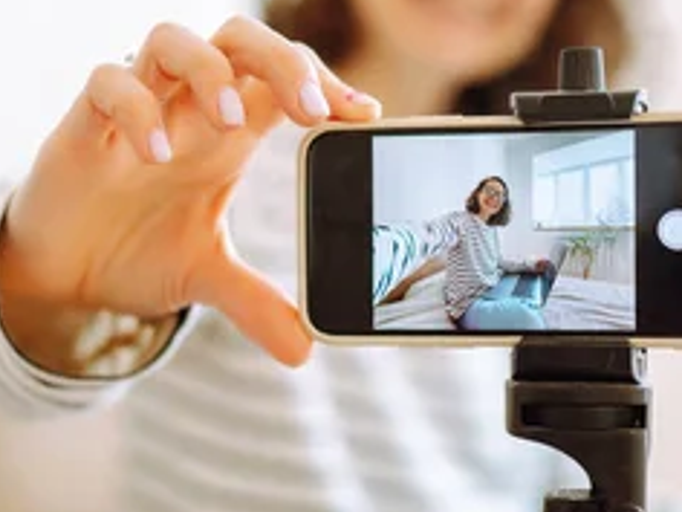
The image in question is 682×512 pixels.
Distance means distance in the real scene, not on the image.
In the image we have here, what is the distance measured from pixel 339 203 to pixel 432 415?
1.77 feet

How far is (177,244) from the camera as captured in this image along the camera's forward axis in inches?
23.5

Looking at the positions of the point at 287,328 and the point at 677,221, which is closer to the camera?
the point at 677,221

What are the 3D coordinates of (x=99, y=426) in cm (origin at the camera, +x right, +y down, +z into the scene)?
(-22, 15, 138)

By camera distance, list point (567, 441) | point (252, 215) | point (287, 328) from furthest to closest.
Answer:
point (252, 215)
point (287, 328)
point (567, 441)

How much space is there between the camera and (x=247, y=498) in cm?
92

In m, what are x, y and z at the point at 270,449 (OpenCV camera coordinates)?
(-0.04, 0.12, 0.92)

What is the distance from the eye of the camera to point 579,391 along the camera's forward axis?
472 mm

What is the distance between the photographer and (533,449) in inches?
43.1

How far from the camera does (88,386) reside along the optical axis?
66 cm

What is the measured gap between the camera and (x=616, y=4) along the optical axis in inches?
47.3

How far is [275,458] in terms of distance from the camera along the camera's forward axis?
92 centimetres

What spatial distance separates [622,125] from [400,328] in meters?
0.09

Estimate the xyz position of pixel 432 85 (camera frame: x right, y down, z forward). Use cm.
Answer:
(6, -12, 110)

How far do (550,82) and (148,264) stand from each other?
661mm

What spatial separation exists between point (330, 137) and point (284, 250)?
37cm

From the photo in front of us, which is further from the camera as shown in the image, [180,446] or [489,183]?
[180,446]

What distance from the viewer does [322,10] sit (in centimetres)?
112

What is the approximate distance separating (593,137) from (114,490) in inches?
39.1

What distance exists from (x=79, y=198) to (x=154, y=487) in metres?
0.40

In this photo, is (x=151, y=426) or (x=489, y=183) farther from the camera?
(x=151, y=426)

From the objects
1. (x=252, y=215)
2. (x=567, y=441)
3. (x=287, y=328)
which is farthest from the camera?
(x=252, y=215)

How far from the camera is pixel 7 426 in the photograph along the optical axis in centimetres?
129
